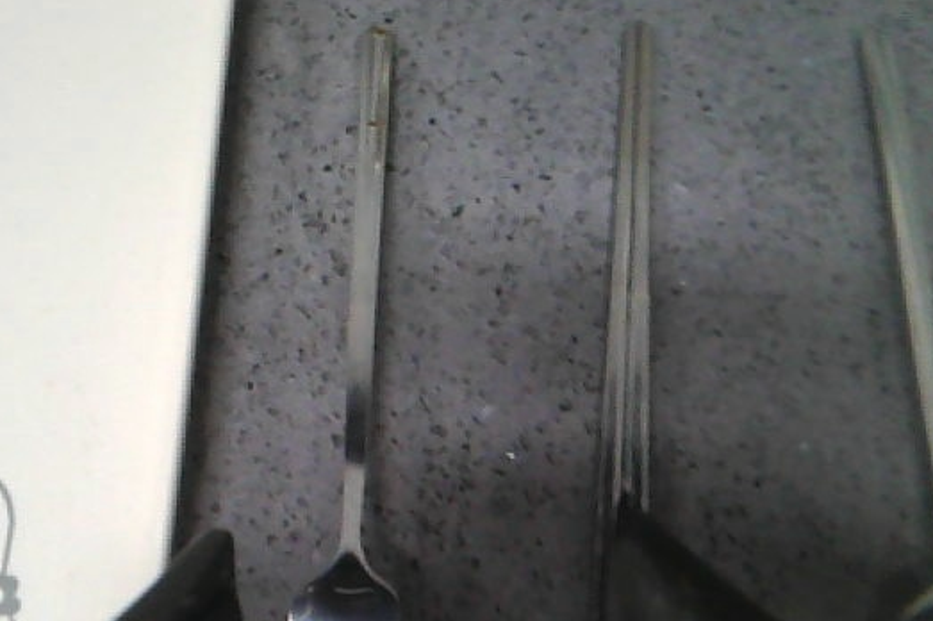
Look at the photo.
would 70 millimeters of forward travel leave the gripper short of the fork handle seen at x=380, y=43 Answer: Yes
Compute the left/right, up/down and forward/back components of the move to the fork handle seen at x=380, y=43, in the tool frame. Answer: The TCP reaches the fork handle seen at x=380, y=43 after a tool-frame translation of 0.011 meters to the left, 0.064 meters up and 0.150 meters forward.
